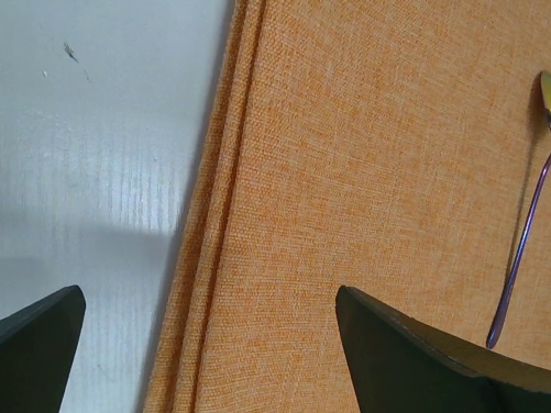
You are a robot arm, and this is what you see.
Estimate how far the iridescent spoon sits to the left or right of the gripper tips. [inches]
9.3 inches to the right
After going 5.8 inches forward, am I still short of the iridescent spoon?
yes
